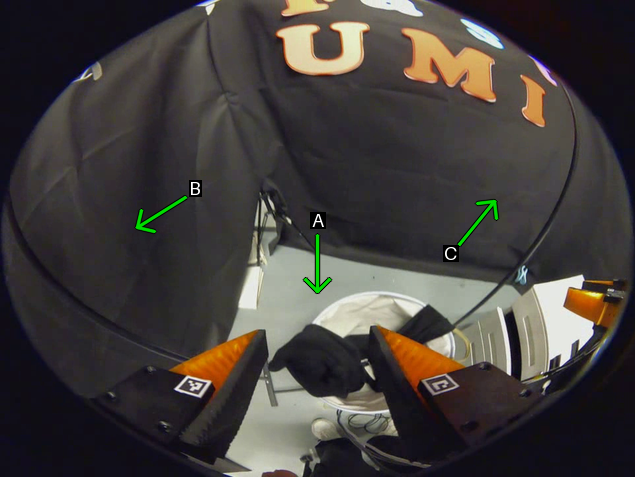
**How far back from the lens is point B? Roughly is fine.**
473mm

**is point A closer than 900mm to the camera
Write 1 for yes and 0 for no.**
0

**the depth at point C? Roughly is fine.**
697mm

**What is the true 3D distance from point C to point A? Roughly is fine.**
1096mm

